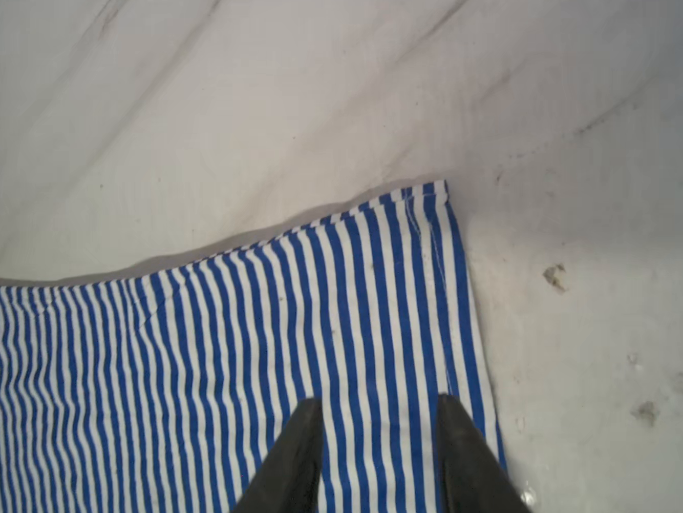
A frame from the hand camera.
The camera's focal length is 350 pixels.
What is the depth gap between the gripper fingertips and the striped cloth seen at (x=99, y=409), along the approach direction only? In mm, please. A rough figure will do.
About 74 millimeters
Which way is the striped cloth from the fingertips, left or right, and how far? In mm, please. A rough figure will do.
Left by 162 millimeters
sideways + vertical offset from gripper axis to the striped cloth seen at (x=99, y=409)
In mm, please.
Left by 162 millimeters and down by 99 millimeters
